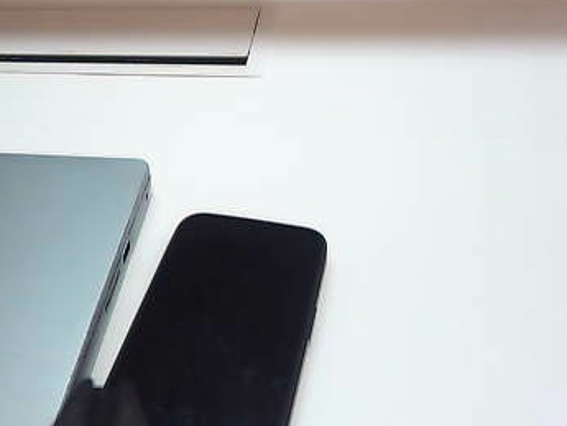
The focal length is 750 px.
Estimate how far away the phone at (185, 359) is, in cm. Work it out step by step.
Physical span ≈ 7.8 cm
Edges: (124, 345), (295, 385)
Apparent span = √((295 − 124)² + (385 − 345)²) = 176 px
Distance from the camera = focal length × physical span ÷ apparent span = 750 × 7.8 ÷ 176 = 33.2 cm
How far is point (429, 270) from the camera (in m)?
0.371
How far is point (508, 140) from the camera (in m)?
0.447
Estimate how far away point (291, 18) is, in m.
0.603
